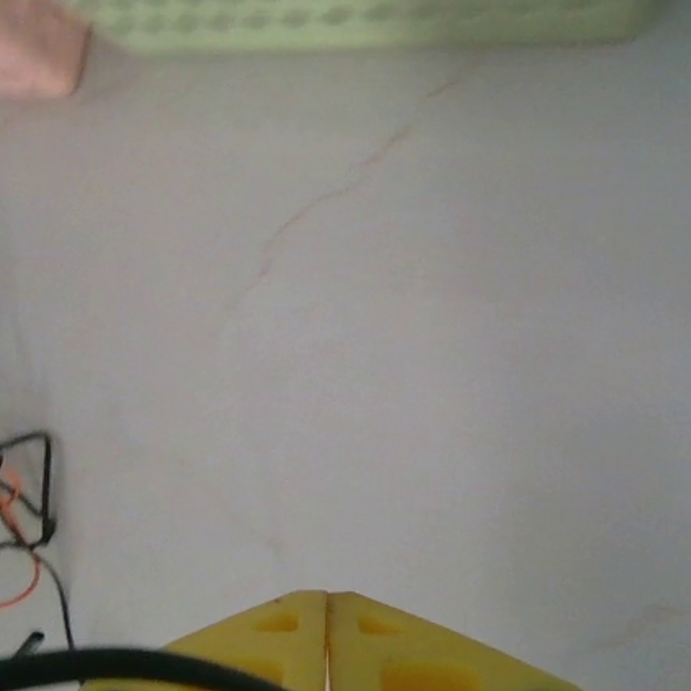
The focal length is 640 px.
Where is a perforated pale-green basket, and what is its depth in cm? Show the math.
Pixel: (164, 33)
Opposite edges: (97, 26), (642, 26)
Span in pixels = 642 − 97 = 545 px
Physical span ≈ 18.1 cm
Depth = focal length × physical span ÷ span in pixels = 640 × 18.1 ÷ 545 = 21.3 cm
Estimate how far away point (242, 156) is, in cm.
23.7
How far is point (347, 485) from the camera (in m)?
0.212
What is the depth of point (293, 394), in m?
0.222
